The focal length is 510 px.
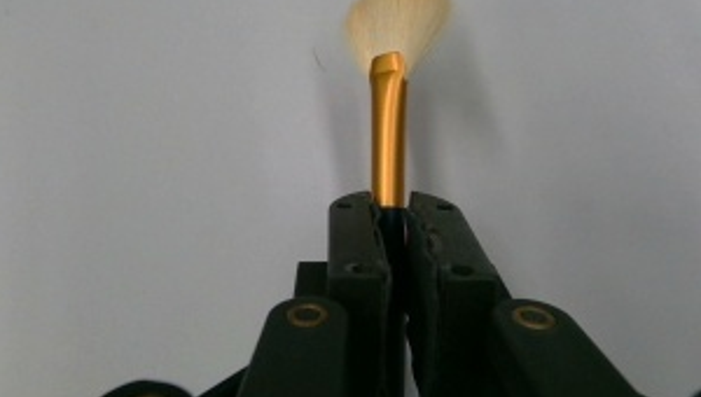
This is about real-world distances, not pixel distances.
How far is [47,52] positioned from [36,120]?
0.077 ft

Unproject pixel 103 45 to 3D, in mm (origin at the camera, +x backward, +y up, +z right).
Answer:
(-153, 47, -75)

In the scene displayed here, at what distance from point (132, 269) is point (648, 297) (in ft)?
0.414

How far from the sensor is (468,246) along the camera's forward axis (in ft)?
0.260

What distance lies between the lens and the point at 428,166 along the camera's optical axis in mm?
134

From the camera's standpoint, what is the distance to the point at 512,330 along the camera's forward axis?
65 mm

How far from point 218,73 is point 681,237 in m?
0.129

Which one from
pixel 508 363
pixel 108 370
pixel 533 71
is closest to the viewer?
pixel 508 363

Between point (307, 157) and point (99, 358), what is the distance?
0.072 metres

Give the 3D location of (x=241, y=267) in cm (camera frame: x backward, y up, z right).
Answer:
(-12.8, -1.7, -2.7)

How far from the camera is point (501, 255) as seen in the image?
0.125 metres

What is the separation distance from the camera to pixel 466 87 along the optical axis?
141 millimetres

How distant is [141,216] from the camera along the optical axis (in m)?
0.134

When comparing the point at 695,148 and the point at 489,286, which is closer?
the point at 489,286

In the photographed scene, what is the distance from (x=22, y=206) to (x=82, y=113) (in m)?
0.031

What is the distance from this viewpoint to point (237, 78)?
0.480ft

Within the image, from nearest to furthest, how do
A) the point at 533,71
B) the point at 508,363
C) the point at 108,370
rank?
the point at 508,363 < the point at 108,370 < the point at 533,71

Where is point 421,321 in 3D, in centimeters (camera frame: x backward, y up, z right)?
(-8.0, -1.9, 1.1)

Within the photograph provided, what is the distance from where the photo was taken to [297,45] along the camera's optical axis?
0.149 meters

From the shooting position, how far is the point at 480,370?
7.2cm

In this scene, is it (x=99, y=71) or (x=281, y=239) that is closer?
(x=281, y=239)

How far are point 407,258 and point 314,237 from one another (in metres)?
0.043

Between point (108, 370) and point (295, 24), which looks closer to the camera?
point (108, 370)
